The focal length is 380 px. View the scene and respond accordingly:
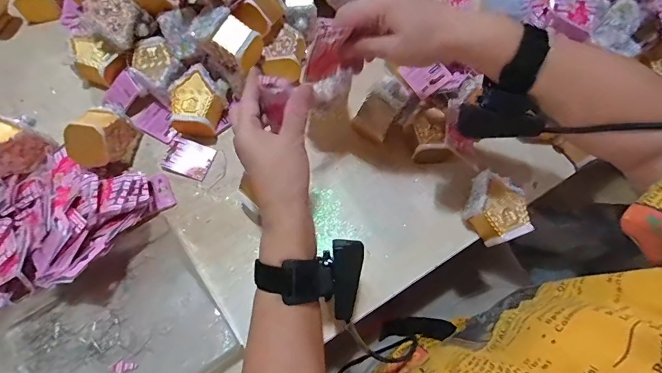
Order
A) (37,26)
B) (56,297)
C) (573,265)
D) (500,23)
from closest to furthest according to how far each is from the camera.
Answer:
(500,23), (56,297), (37,26), (573,265)

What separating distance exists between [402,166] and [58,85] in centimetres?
49.1

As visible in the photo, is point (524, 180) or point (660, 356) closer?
point (660, 356)

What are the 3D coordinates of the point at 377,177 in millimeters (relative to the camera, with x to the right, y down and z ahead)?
(62, -13, 505)

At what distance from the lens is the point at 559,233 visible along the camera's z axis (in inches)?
47.22

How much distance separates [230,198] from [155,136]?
139 millimetres

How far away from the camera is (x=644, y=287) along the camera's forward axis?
279mm

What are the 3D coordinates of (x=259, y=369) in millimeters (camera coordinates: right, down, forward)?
(-59, 151, 313)

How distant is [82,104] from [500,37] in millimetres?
526

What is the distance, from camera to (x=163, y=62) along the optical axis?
1.630 ft

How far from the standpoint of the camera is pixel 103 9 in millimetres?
469

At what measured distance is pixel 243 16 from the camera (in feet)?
1.549

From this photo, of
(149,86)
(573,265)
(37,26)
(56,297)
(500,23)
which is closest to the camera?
(500,23)

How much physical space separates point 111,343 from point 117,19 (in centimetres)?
38.6

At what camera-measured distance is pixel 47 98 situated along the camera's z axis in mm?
520

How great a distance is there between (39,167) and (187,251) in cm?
21.5

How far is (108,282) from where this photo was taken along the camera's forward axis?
0.437 m

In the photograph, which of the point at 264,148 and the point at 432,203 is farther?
the point at 432,203

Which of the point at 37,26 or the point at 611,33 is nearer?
the point at 611,33

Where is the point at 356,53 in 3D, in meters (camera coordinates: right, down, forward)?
(0.024, -0.128, 0.363)

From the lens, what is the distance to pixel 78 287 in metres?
0.433

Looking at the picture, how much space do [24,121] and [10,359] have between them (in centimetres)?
26.5

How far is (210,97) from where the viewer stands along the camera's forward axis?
18.57 inches
